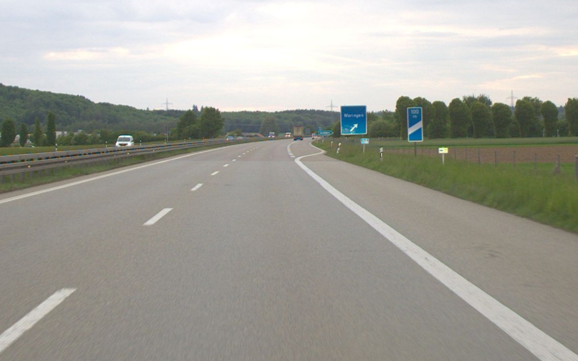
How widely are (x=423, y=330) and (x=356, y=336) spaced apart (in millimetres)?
641

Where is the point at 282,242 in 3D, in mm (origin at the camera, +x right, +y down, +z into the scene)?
(-83, 842, 22593)

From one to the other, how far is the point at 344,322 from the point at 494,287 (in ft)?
11.7

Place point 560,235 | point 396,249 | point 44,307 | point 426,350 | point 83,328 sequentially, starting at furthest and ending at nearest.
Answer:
point 560,235 → point 396,249 → point 44,307 → point 83,328 → point 426,350

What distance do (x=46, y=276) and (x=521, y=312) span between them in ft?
17.6

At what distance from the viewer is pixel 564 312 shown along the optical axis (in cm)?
1403

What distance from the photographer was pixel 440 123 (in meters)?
72.4

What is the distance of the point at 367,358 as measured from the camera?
36.2 feet

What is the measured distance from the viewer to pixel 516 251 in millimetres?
21196

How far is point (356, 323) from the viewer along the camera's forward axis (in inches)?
512

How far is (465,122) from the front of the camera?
6019 cm

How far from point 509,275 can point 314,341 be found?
20.5 feet

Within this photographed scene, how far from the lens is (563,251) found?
69.5ft

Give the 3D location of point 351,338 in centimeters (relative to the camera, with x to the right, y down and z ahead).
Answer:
(46, 115, 1214)

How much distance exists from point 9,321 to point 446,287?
5013mm

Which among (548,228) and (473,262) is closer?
(473,262)

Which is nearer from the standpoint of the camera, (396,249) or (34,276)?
(34,276)

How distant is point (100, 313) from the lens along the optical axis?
13577 millimetres

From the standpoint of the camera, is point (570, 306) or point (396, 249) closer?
point (570, 306)

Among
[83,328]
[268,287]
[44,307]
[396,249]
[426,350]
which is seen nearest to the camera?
[426,350]

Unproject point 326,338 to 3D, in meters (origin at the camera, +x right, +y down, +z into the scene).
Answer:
(0.27, 1.15, 12.14)

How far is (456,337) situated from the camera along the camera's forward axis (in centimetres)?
1225

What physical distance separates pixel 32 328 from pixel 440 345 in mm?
3116
